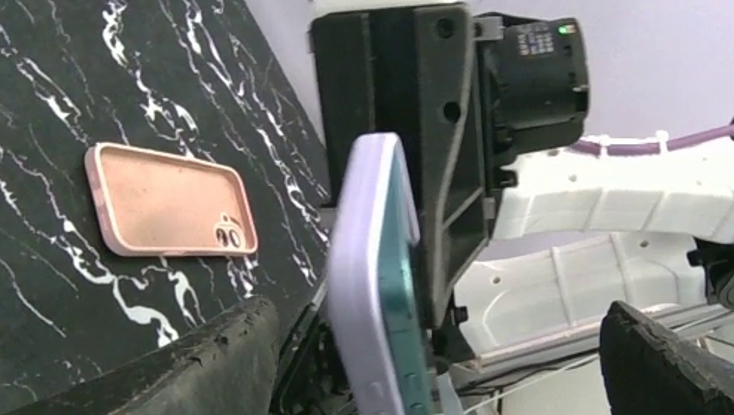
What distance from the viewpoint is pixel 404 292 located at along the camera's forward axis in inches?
5.99

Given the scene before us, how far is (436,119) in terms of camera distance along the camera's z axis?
0.792ft

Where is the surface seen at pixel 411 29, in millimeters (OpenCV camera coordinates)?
(18, -70, 255)

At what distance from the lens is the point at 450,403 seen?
2.750ft

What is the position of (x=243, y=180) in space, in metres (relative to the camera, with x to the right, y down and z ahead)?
(-0.107, -0.023, 0.590)

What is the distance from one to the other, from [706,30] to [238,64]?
0.49 metres

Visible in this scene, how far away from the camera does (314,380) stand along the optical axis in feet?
1.84

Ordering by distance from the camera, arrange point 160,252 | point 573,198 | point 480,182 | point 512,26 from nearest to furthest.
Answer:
point 480,182 → point 512,26 → point 573,198 → point 160,252

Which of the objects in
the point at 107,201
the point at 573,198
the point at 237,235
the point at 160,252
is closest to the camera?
the point at 573,198

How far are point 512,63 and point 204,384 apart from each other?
10.60 inches

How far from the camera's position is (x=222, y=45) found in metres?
0.64

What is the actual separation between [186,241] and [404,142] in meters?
0.28

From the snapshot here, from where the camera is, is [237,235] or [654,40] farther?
[654,40]

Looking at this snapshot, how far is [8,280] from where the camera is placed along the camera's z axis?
357 mm

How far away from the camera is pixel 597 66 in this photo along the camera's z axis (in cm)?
69.8

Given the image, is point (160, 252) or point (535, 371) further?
point (535, 371)

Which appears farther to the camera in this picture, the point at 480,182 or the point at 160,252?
the point at 160,252

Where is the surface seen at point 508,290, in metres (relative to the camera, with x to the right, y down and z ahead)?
(0.114, 0.067, 0.505)

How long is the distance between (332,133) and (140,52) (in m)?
0.33

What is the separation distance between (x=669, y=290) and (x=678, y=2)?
0.35 meters

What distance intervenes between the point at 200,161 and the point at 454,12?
32.1 cm

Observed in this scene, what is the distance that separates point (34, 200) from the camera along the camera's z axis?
1.280ft

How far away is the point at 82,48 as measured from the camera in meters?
0.47
